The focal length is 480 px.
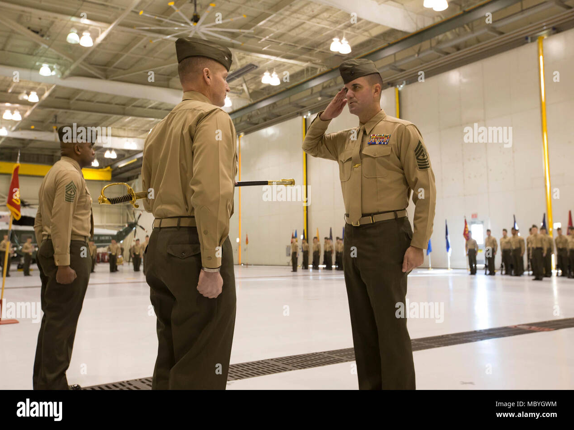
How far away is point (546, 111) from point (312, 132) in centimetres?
1461

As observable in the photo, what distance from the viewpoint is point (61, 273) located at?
9.65 feet

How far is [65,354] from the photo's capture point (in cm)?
293

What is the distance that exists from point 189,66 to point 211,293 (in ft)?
3.42

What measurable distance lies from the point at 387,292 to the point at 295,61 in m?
17.9

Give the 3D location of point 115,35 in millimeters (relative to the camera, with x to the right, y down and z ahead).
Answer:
(-5860, -6161, 16388)

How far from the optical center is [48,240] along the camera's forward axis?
121 inches

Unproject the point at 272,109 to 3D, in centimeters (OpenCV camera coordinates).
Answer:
(-73, -515, 2345)

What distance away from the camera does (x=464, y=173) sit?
1725cm

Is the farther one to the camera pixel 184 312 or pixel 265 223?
pixel 265 223

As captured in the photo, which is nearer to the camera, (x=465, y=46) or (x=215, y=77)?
(x=215, y=77)

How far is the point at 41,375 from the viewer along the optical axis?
114 inches

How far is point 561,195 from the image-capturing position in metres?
14.4

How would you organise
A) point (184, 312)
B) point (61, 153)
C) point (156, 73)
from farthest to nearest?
point (156, 73)
point (61, 153)
point (184, 312)

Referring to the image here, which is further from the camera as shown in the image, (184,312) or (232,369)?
(232,369)

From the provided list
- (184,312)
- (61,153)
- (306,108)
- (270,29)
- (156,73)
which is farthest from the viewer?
(306,108)

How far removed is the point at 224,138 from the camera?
192 cm

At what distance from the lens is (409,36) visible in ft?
49.6

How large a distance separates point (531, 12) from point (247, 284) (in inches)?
436

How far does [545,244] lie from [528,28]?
265 inches

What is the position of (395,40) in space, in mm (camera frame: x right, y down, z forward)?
(3880, -6254, 17111)

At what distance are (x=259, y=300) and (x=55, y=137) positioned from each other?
855 inches
